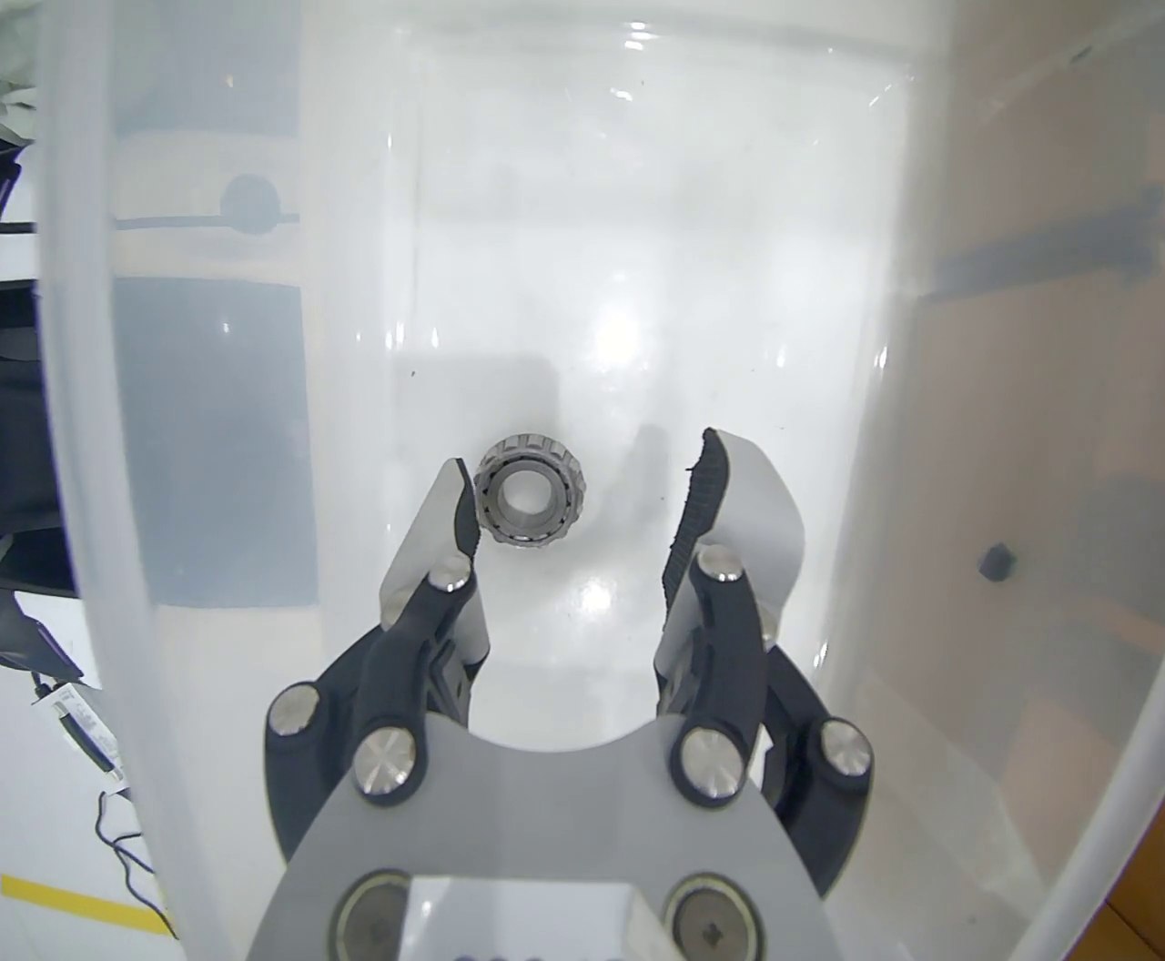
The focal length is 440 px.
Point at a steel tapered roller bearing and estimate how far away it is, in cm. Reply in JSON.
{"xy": [532, 493], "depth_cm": 14.7}
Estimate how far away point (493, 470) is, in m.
0.14
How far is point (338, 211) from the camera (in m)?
0.14
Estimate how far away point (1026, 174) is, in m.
0.10
